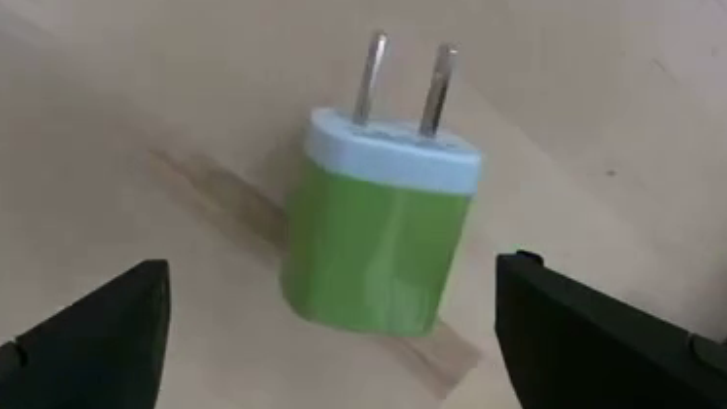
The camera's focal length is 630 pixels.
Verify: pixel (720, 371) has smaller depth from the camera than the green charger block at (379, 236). Yes.
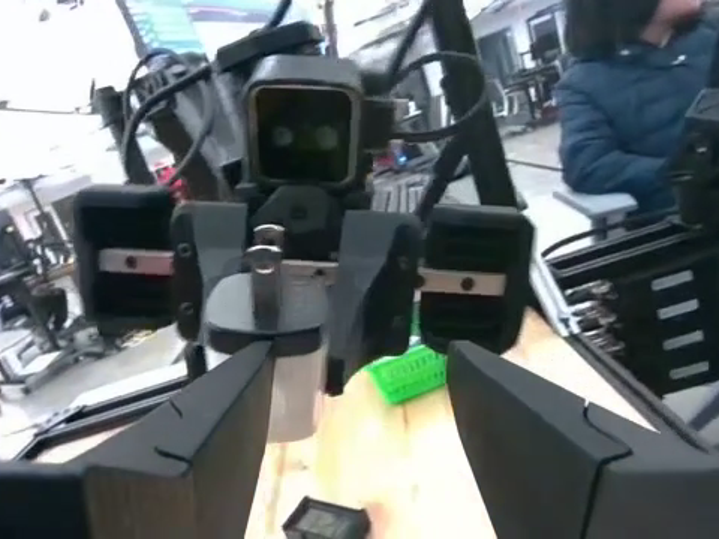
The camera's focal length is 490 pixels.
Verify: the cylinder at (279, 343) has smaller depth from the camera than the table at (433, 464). Yes.
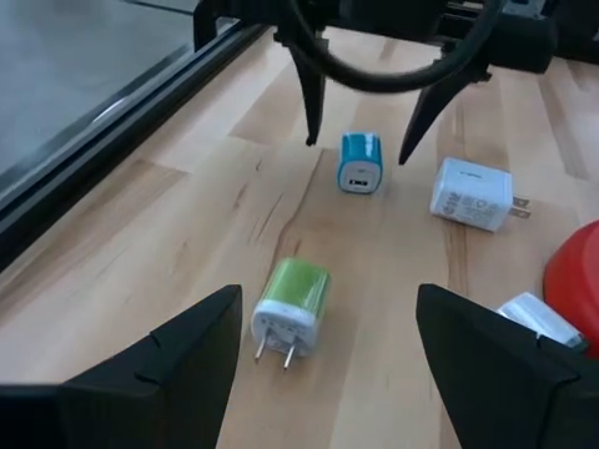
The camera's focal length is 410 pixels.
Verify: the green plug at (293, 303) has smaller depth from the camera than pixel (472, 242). Yes.
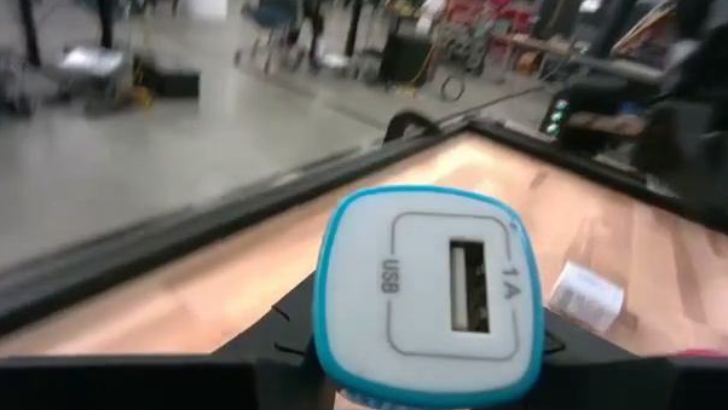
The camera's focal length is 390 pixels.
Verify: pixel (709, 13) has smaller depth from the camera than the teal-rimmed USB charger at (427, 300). No.
